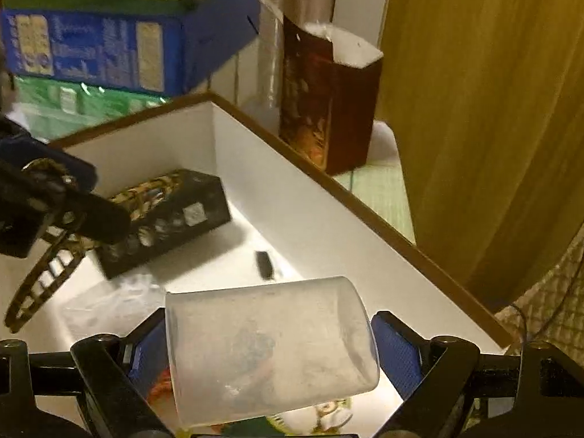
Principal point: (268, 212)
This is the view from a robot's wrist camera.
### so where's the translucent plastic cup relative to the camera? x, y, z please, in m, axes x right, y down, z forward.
(-0.001, 0.044, 0.128)

